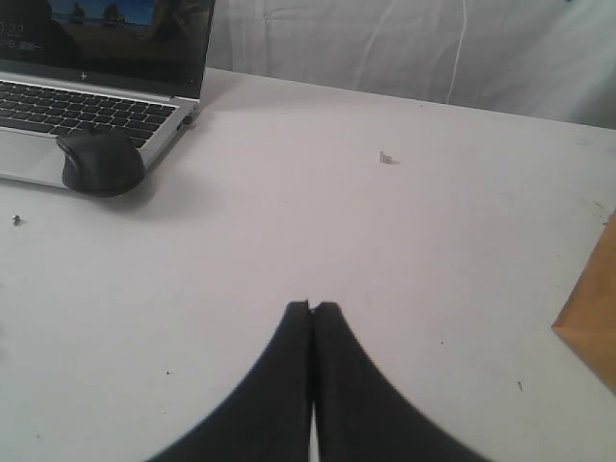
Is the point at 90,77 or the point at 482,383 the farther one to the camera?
the point at 90,77

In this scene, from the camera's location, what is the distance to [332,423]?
6.9 cm

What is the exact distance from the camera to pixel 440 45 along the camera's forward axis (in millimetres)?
714

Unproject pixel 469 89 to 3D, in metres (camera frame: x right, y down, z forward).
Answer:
(0.251, -0.185, 0.736)

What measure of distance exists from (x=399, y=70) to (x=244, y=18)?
0.262 meters

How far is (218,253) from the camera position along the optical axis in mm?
388

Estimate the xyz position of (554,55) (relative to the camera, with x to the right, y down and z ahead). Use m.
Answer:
(0.352, -0.219, 0.679)

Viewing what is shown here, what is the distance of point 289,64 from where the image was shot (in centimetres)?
78.7

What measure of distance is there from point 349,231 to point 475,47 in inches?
16.98

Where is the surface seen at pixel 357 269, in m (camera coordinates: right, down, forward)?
(0.042, 0.049, 0.389)

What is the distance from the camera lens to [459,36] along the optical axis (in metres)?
0.699

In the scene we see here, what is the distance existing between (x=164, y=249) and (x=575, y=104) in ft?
2.063

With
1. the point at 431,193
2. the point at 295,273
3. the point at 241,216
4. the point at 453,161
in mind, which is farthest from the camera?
the point at 453,161

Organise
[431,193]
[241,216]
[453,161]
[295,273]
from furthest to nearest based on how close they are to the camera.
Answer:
1. [453,161]
2. [431,193]
3. [241,216]
4. [295,273]

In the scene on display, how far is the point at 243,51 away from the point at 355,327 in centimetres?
59.0

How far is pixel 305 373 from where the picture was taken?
85 mm

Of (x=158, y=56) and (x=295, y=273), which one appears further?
(x=158, y=56)

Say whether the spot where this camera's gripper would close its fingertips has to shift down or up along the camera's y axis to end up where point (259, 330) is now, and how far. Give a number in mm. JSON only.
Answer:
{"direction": "down", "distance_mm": 52}

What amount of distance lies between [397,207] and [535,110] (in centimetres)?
39.6

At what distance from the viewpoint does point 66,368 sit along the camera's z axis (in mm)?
294

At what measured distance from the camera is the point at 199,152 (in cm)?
51.1

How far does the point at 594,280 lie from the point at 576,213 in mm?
176

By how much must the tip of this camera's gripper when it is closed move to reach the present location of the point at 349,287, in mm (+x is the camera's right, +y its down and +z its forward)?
(32, 29, 252)

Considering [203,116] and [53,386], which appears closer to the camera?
[53,386]

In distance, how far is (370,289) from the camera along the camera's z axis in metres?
0.373

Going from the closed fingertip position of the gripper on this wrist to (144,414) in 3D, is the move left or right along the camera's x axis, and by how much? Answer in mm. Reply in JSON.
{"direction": "left", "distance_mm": 94}

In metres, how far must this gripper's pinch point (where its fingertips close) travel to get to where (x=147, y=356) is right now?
0.222
